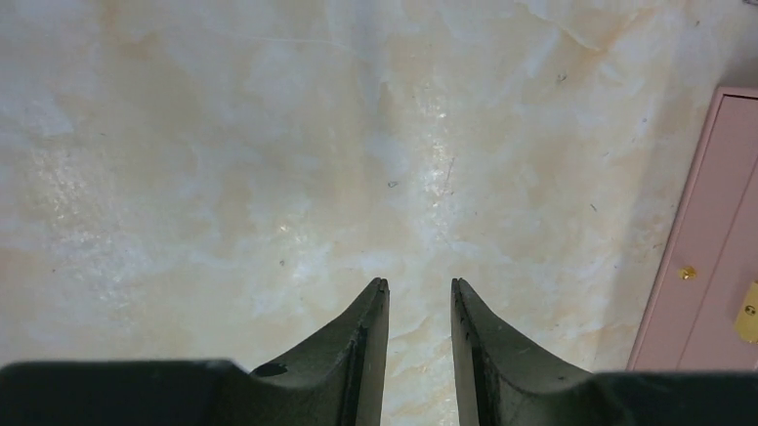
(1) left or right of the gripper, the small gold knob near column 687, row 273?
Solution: Right.
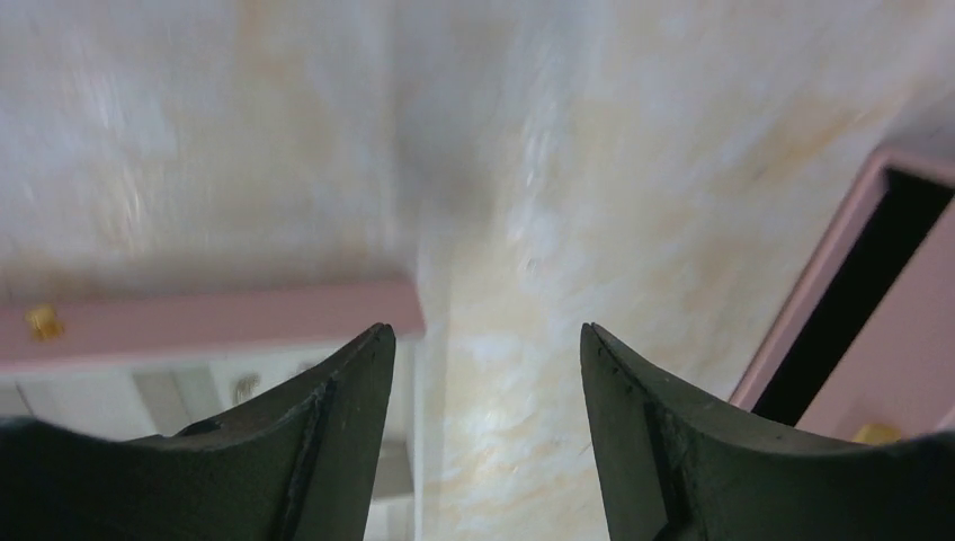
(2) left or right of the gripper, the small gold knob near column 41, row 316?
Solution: Left.
